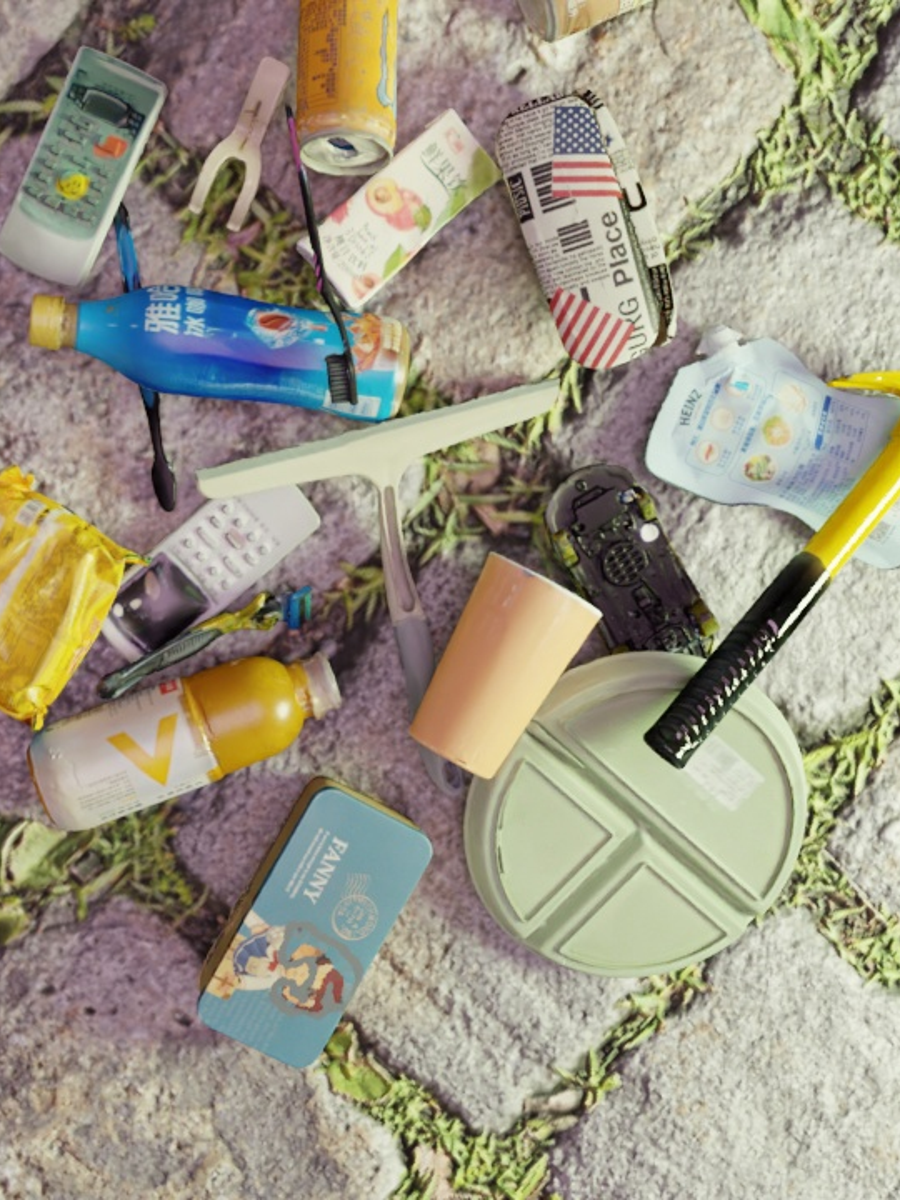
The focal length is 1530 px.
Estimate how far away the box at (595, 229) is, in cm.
92.2
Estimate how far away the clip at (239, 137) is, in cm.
90.8
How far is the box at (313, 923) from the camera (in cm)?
96.2
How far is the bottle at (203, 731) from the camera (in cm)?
93.3
